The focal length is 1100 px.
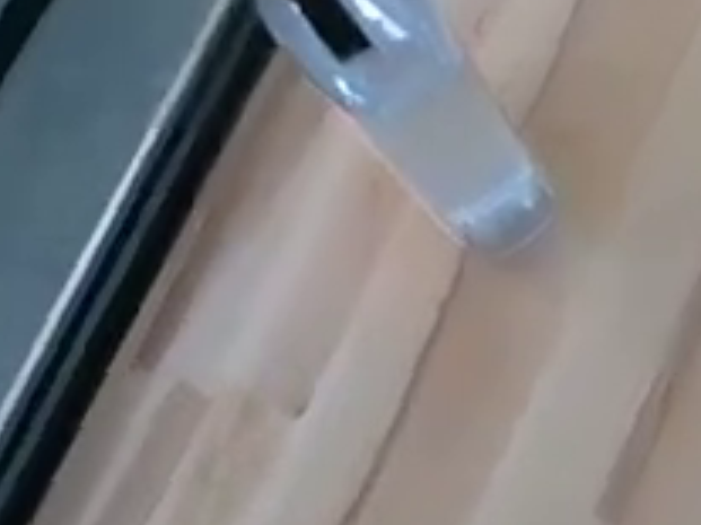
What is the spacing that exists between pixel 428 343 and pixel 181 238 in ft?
0.43

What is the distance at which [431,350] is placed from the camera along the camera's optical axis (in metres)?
0.46

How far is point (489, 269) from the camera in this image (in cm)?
46.5

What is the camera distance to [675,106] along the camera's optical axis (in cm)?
45.4

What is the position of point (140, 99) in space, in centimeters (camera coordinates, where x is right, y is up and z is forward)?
(-28.3, 22.5, 172.9)

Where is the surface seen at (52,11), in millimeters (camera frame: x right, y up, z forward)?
(-424, 366, 1859)

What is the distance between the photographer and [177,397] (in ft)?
1.66

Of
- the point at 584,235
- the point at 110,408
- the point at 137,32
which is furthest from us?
the point at 137,32

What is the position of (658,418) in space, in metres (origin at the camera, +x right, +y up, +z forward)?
(0.118, -0.060, 0.413)

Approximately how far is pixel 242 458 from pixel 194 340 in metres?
0.06

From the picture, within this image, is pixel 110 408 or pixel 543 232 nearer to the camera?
pixel 543 232

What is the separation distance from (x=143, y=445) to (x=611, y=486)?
0.683 ft

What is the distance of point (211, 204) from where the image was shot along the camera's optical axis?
533 mm

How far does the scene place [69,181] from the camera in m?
1.73

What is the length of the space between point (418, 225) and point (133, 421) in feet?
0.50

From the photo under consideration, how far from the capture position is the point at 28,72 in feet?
6.03

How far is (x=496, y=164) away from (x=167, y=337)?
18.8 cm

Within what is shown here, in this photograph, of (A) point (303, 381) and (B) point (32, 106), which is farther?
(B) point (32, 106)

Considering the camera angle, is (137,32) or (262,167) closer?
(262,167)

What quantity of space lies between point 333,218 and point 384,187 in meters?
0.03

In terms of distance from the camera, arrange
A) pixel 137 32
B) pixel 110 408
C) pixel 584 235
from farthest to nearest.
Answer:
pixel 137 32 > pixel 110 408 > pixel 584 235

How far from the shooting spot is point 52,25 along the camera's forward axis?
6.073 ft

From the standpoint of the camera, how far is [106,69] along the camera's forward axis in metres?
1.78
